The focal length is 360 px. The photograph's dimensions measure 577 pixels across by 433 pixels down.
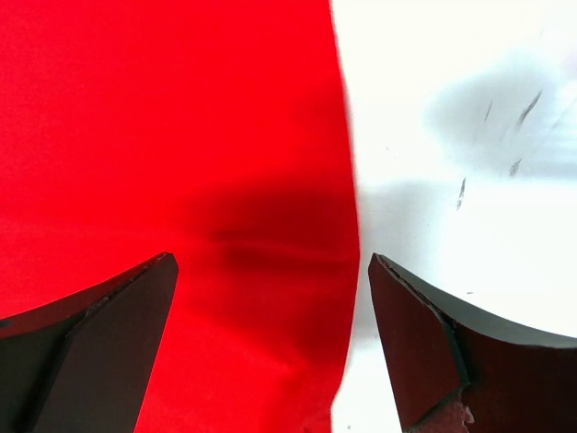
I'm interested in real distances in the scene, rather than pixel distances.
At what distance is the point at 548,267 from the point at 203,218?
0.17 m

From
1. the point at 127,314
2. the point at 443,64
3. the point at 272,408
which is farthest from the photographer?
the point at 272,408

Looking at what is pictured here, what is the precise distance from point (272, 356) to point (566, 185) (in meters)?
0.17

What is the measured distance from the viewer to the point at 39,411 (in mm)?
68

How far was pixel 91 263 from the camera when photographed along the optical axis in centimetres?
18.8

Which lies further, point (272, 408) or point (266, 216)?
point (272, 408)

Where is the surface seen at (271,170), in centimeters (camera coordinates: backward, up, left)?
(-17.0, 2.1, 0.8)

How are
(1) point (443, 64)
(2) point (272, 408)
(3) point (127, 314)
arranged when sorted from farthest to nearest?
1. (2) point (272, 408)
2. (1) point (443, 64)
3. (3) point (127, 314)

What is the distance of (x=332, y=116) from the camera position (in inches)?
6.32

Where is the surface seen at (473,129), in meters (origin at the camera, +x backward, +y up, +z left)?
(-0.158, 0.038, -0.081)

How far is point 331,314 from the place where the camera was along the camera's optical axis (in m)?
0.20

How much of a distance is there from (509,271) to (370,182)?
86 mm

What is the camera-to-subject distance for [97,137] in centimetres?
16.7

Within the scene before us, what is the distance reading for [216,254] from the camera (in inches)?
7.25

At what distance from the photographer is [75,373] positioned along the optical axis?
0.08 meters

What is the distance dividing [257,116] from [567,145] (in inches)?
5.39

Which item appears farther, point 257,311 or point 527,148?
point 257,311

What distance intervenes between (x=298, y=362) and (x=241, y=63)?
0.528 feet

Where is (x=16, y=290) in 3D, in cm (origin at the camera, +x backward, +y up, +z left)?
(-19.2, -4.0, 14.8)

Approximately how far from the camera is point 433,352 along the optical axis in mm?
85

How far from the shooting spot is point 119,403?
99mm

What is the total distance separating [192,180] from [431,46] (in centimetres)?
11.9

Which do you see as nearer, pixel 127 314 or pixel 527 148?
pixel 127 314
